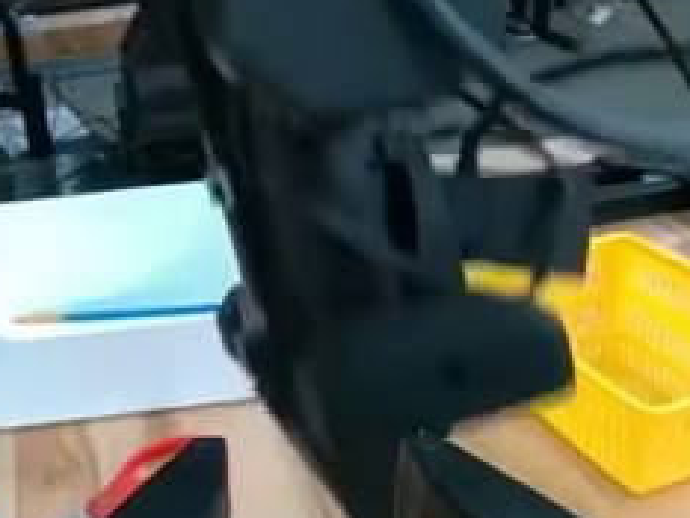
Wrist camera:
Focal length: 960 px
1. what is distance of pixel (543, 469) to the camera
That's 46.2cm.
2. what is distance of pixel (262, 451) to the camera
That's 47.9cm.
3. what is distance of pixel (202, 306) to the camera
That's 60.8cm.
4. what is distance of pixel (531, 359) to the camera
That's 23.0cm.
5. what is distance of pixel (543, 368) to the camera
That's 23.2cm.
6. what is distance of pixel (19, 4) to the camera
That's 151.1cm.
